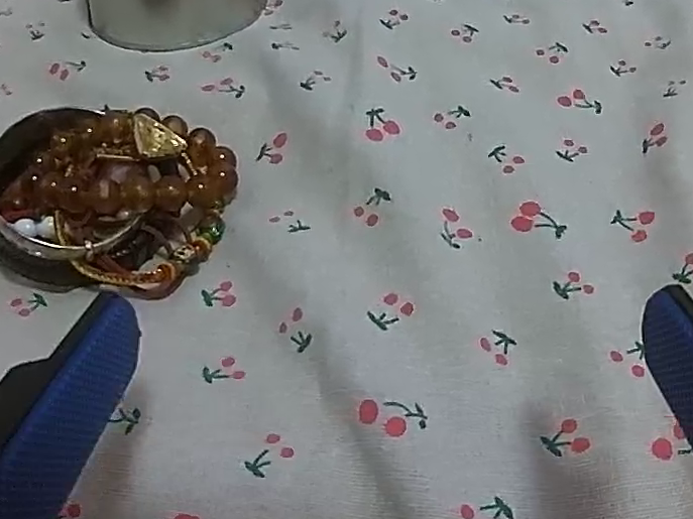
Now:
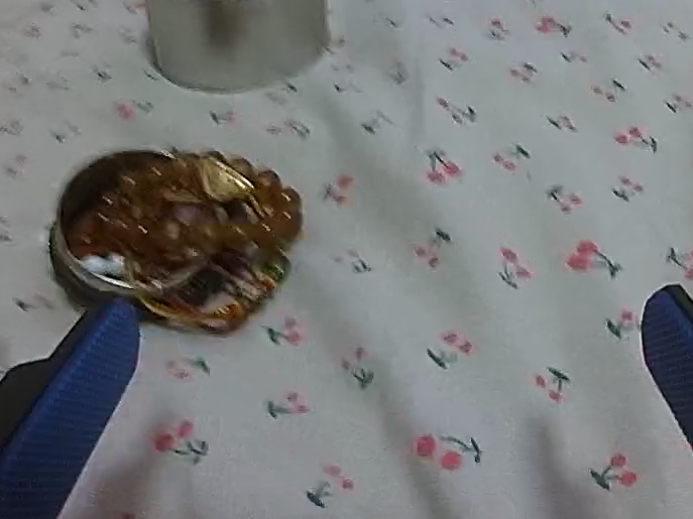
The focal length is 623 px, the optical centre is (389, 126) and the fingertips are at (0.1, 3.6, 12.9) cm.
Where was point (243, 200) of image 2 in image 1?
[177, 159]
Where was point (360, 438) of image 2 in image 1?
[299, 404]
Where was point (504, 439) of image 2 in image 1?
[450, 404]
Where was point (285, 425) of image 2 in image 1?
[222, 391]
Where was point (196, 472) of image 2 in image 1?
[129, 441]
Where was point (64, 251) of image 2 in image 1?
out of view
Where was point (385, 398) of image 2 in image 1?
[325, 362]
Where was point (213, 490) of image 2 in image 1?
[148, 460]
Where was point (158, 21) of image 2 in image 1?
out of view
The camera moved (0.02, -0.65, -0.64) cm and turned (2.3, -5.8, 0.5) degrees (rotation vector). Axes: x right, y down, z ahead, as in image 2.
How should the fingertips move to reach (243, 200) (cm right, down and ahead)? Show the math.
In image 1: (177, 159)
Lens distortion: small
Without the rotation = (177, 159) rotated by (-2.3, 5.8, -0.5) degrees = (245, 184)
Shift in y = 184 - 200 = -16 px
Pixels from centre = 184 - 126 = 58 px
Depth = (focal length × move down - pixels from centre × move ahead) / shift = (623 × (-0.65) - 58 × (-0.64)) / (-16) = (-404.95 - (-37.12)) / (-16) = -367.83 / (-16) = 23.0 cm
Right of the camera = (x - centre x) × depth / focal length = (243 - 389) × 23.0 / 623 = -5.4 cm
Down from the camera = (y - centre y) × depth / focal length = (200 - 126) × 23.0 / 623 = 2.7 cm
Offset = (right, down, depth) - fingertips = (-5.4, 2.7, 23.0) - (0.1, 3.6, 12.9) = (-5.5, -0.9, 10.1) cm
Would the fingertips close on that exact spot? no
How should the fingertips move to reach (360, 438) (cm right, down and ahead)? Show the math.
In image 1: (299, 404)
Lens distortion: too large to triangulate
Depth by eye ≈ 15.5 cm
Right of the camera ≈ -0.8 cm
Down from the camera ≈ 8.5 cm
Offset = (right, down, depth) - fingertips = (-0.8, 8.5, 15.5) - (0.1, 3.6, 12.9) = (-0.9, 4.9, 2.6) cm
Would the fingertips close on that exact spot? no
